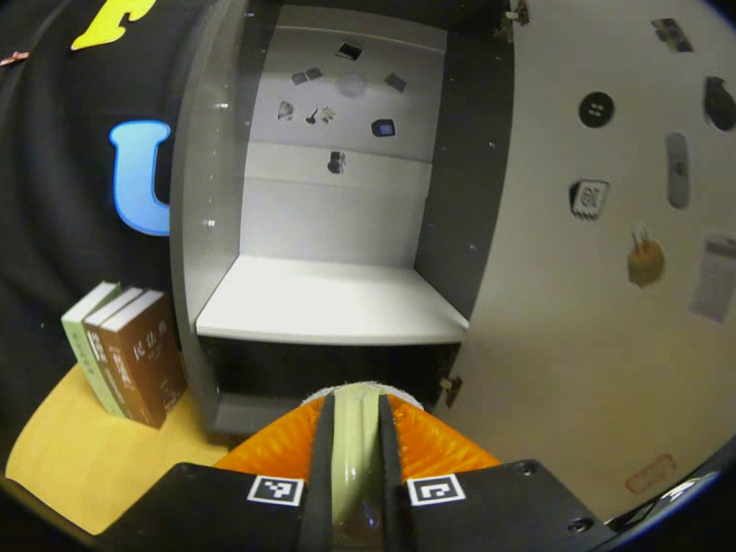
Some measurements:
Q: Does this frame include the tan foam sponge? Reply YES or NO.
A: NO
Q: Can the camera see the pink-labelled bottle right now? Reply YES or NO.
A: NO
